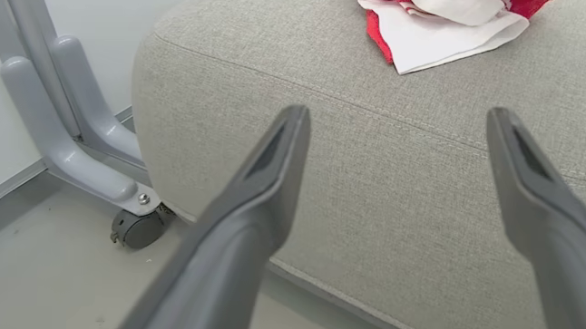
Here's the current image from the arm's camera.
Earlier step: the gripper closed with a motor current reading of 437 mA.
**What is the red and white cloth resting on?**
It is resting on the grey upholstered seat.

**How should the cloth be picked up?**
Pinch a loose fold of the fabric and lift it gently.

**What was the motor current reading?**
The motor current reading was 437 mA.

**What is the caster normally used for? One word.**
Rolling

**distance camera the castered stand at [50, 134]
[mm] Leave out the unit.**
709

**What is the distance between the camera and the spot at pixel [241, 26]? [mm] Leave out the unit.**
442

